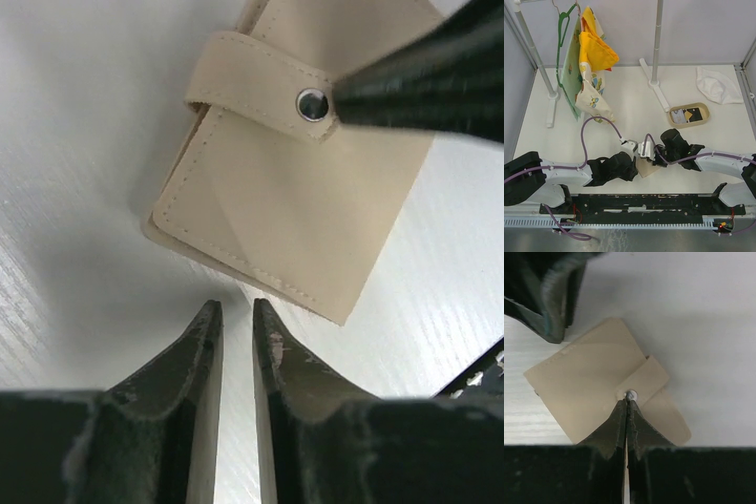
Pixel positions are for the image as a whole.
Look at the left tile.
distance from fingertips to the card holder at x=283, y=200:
0.040 meters.
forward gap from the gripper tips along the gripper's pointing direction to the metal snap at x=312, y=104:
0.035 meters.
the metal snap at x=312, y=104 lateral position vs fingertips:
0.022 meters right.
